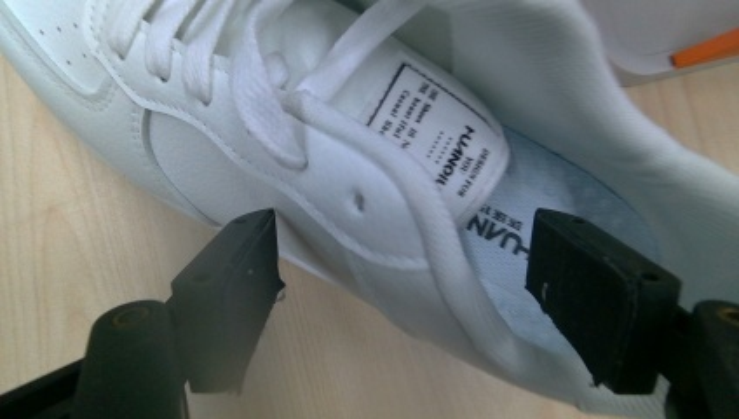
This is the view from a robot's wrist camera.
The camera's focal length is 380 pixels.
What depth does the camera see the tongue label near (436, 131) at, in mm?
118 mm
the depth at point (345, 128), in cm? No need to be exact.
10 cm
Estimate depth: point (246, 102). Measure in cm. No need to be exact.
10 cm
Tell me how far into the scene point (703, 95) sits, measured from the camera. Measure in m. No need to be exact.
0.19 m
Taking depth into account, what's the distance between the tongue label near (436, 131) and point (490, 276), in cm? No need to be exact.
5 cm
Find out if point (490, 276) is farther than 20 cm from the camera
Nope
